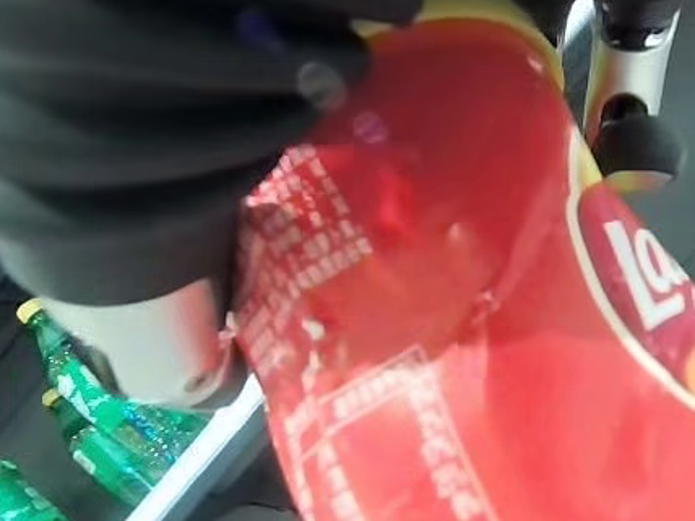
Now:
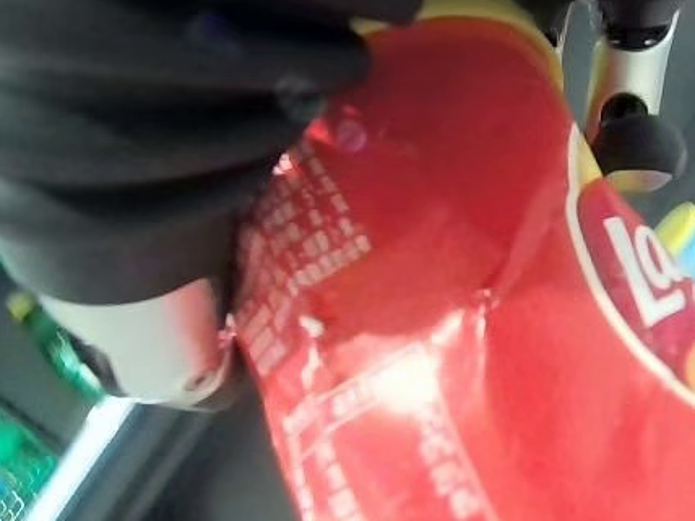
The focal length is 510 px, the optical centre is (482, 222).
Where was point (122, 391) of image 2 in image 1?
on the gripper
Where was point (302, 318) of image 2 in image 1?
moved
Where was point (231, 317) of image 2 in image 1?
on the gripper
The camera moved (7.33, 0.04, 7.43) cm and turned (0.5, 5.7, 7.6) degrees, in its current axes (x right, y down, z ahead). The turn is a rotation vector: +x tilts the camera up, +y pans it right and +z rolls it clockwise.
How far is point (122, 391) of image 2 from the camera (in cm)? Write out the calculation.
Same point in image 1: it moves with the camera, so can't triangulate
Depth ~ 8.4 cm
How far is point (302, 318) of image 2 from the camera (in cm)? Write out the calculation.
Same point in image 1: it moved, so can't triangulate
Depth ~ 7.4 cm
